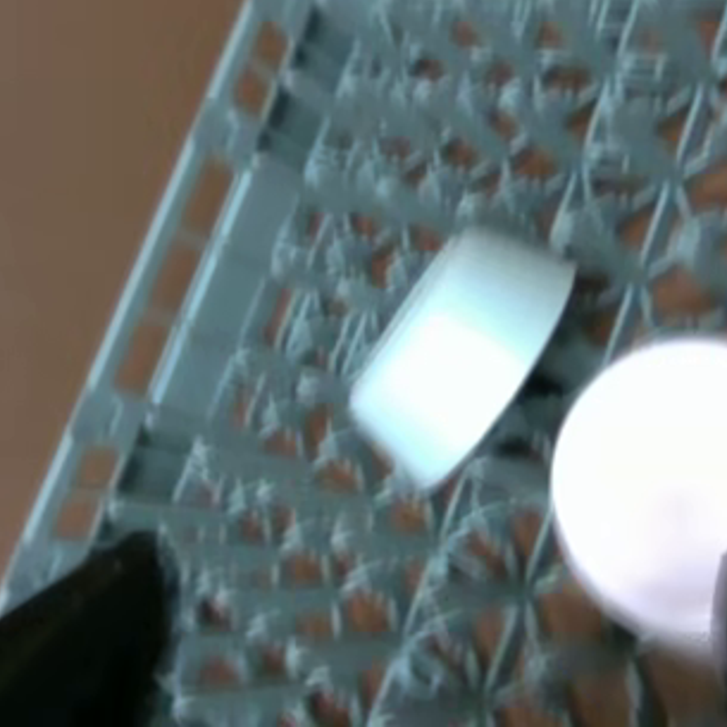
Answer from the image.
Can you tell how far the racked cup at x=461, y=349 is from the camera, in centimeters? 30.5 cm
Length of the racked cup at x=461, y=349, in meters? 0.106 m
